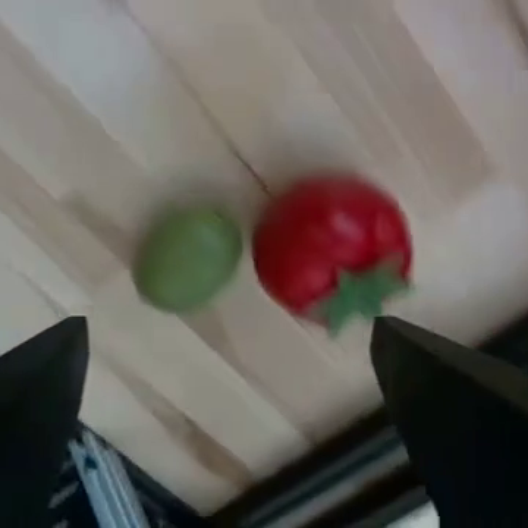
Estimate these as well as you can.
how far is the red tomato at column 332, row 248 off the gripper centerline, left or right? Answer in a sentence.

The left-right offset of the red tomato at column 332, row 248 with respect to the end effector is 0.044 meters to the right.

How far does the TCP still need to travel forward to reach the level of the red tomato at column 332, row 248? Answer in a sentence.

To be level with the red tomato at column 332, row 248, the gripper must still advance 0.091 meters.

